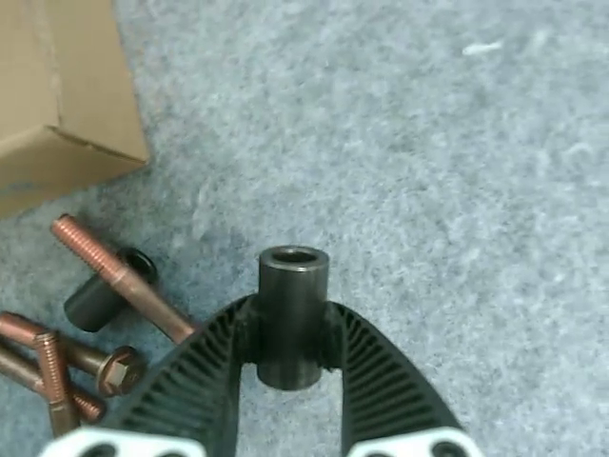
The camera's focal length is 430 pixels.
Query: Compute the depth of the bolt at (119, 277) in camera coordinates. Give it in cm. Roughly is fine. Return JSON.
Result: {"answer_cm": 16}
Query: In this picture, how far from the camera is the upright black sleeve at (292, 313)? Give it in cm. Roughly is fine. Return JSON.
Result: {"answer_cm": 11}
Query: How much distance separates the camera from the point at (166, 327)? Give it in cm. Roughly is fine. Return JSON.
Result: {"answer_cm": 16}
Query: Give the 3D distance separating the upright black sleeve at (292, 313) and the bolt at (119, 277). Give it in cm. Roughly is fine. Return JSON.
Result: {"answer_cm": 8}
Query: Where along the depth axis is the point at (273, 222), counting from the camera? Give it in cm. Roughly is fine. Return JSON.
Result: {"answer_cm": 17}
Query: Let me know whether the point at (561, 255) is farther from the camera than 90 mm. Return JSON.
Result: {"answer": true}
